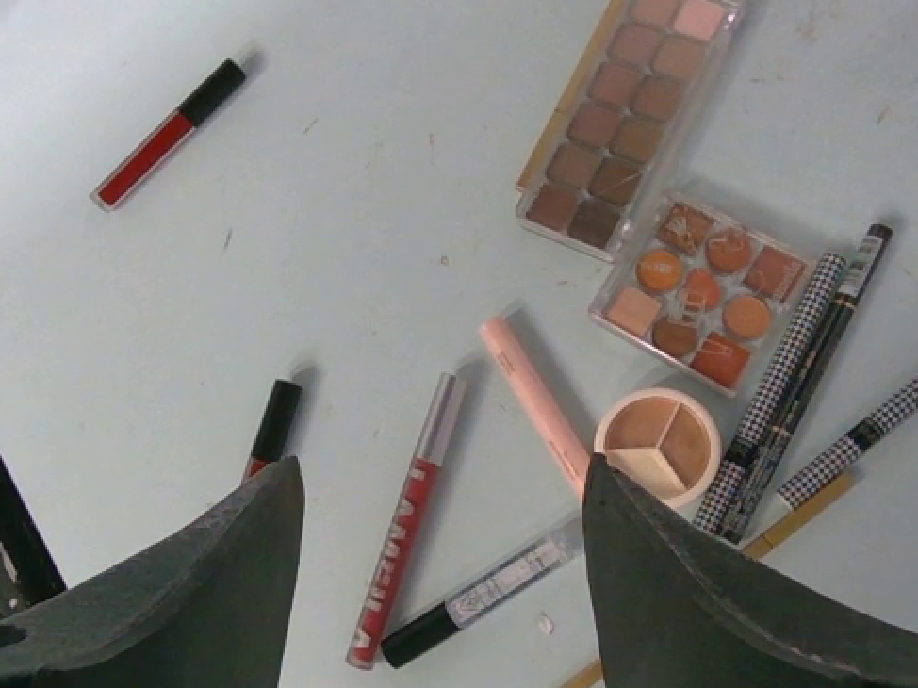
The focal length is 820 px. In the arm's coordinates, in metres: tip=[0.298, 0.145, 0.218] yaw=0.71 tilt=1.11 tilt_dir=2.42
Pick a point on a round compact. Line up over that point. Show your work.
Round compact: pixel (660, 443)
Going straight down, the gripper lands at: (566, 522)
Offset right in the image ≈ 0.040 m
Offset up in the image ≈ 0.030 m
Image right, in the arm's axes = (cos(yaw), sin(yaw)) = (cos(0.71), sin(0.71)) = (0.758, 0.652)
Image up, in the arm's axes = (-sin(yaw), cos(yaw)) = (-0.652, 0.758)
Move = offset right × image right + offset up × image up = 0.040 × (0.758, 0.652) + 0.030 × (-0.652, 0.758) = (0.011, 0.049) m
Target = tip + move = (0.298, 0.145) + (0.011, 0.049) = (0.309, 0.194) m
Length of the move = √(0.011² + 0.049²) = 0.050 m
Already lined up (within 0.02 m)? 0.050 ≥ 0.02, so no
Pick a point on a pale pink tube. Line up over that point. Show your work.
Pale pink tube: pixel (549, 425)
Going straight down, the gripper lands at: (566, 522)
Offset right in the image ≈ -0.005 m
Offset up in the image ≈ 0.040 m
Image right, in the arm's axes = (cos(yaw), sin(yaw)) = (cos(0.71), sin(0.71)) = (0.758, 0.652)
Image up, in the arm's axes = (-sin(yaw), cos(yaw)) = (-0.652, 0.758)
Move = offset right × image right + offset up × image up = -0.005 × (0.758, 0.652) + 0.040 × (-0.652, 0.758) = (-0.030, 0.027) m
Target = tip + move = (0.298, 0.145) + (-0.030, 0.027) = (0.268, 0.172) m
Length of the move = √((-0.030)² + 0.027²) = 0.040 m
Already lined up (within 0.02 m)? 0.040 ≥ 0.02, so no
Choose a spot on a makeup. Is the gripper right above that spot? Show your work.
Makeup: pixel (426, 462)
Going straight down, the gripper lands at: (566, 522)
Offset right in the image ≈ -0.057 m
Offset up in the image ≈ 0.025 m
Image right, in the arm's axes = (cos(yaw), sin(yaw)) = (cos(0.71), sin(0.71)) = (0.758, 0.652)
Image up, in the arm's axes = (-sin(yaw), cos(yaw)) = (-0.652, 0.758)
Move = offset right × image right + offset up × image up = -0.057 × (0.758, 0.652) + 0.025 × (-0.652, 0.758) = (-0.060, -0.018) m
Target = tip + move = (0.298, 0.145) + (-0.060, -0.018) = (0.238, 0.127) m
Length of the move = √((-0.060)² + (-0.018)²) = 0.063 m
Lined up (within 0.02 m)? 0.063 ≥ 0.02, so no
